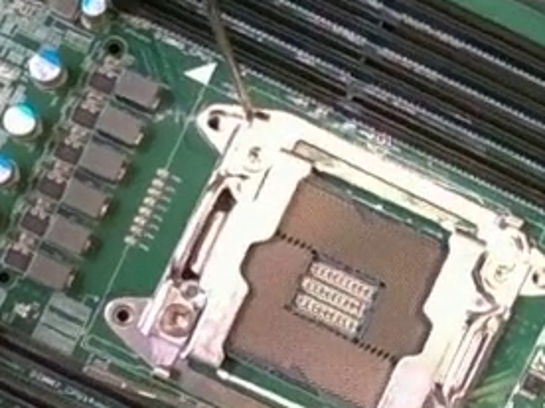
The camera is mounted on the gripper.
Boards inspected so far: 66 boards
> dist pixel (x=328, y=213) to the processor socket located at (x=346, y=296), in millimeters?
About 22mm
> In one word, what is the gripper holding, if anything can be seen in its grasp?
Nothing
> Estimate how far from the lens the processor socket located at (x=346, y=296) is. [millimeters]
About 209mm
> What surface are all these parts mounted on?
They are mounted on a green circuit board.
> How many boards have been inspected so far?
66 boards
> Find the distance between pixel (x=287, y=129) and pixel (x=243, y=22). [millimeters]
About 31mm
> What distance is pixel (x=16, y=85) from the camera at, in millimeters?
About 202mm
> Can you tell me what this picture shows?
It shows a close-up of a green circuit board with a metal-framed processor socket, a row of grey components on the left and long dark slots along the top right.
